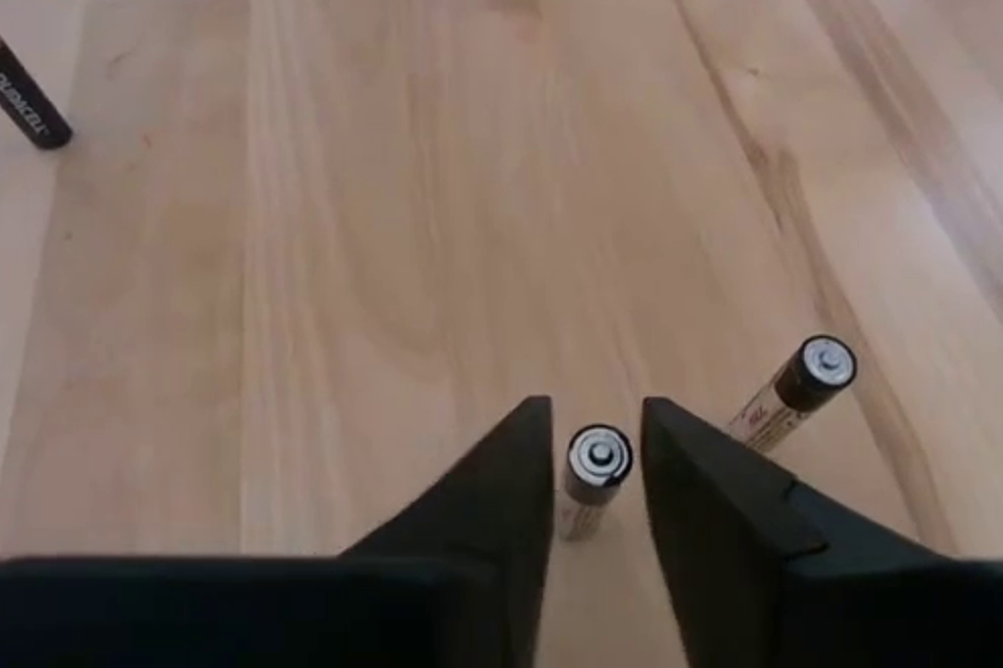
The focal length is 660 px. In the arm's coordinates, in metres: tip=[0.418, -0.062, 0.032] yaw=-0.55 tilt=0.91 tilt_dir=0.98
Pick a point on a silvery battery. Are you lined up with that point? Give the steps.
Silvery battery: at (596, 470)
Spot straight below the gripper: (609, 425)
Error right in the picture: about -0.003 m
Error up in the picture: about -0.009 m
Picture right, in the arm's axes = (cos(yaw), sin(yaw)) = (cos(-0.55), sin(-0.55)) = (0.853, -0.523)
Picture up, in the arm's axes = (-sin(yaw), cos(yaw)) = (0.523, 0.853)
Move = error right * picture right + error up * picture up = -0.003 * (0.853, -0.523) + (-0.009) * (0.523, 0.853) = (-0.007, -0.006) m
Goal = tip + move = (0.418, -0.062) + (-0.007, -0.006) = (0.411, -0.068) m
Distance to move = sqrt((-0.007)^2 + (-0.006)^2) = 0.009 m
Lined up (within 0.02 m)? 0.009 < 0.02, so yes
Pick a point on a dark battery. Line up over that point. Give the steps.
Dark battery: at (799, 389)
Spot straight below the gripper: (609, 425)
Error right in the picture: about 0.034 m
Error up in the picture: about 0.008 m
Picture right, in the arm's axes = (cos(yaw), sin(yaw)) = (cos(-0.55), sin(-0.55)) = (0.853, -0.523)
Picture up, in the arm's axes = (-sin(yaw), cos(yaw)) = (0.523, 0.853)
Move = error right * picture right + error up * picture up = 0.034 * (0.853, -0.523) + 0.008 * (0.523, 0.853) = (0.033, -0.011) m
Goal = tip + move = (0.418, -0.062) + (0.033, -0.011) = (0.451, -0.073) m
Distance to move = sqrt(0.033^2 + (-0.011)^2) = 0.035 m
Already lined up (within 0.02 m)? 0.035 >= 0.02, so no
